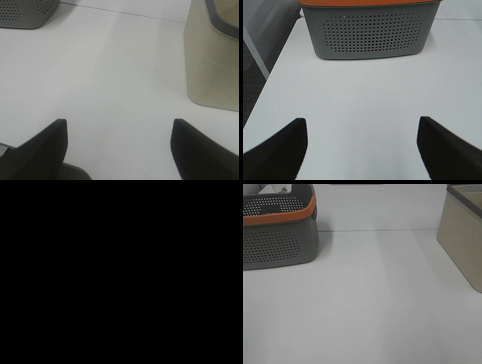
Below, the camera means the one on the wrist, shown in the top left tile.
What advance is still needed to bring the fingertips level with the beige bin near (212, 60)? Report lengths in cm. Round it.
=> 16 cm
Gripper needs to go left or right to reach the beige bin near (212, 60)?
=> right
